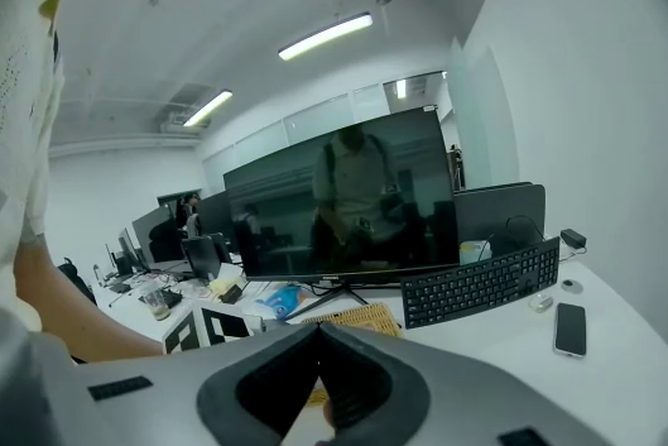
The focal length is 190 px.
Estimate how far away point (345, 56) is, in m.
2.177
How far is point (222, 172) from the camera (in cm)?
355.0
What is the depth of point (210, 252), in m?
0.856
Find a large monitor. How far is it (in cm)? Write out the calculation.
Position in the image: (355, 204)
Endpoints: (326, 136), (364, 282)
Size in the image = sqrt((364 - 326)^2 + (282 - 136)^2) = 151 px
Real size ≈ 36.5 cm
Distance from the camera = focal length * real size / size in the image = 190 * 36.5 / 151 = 45.9 cm
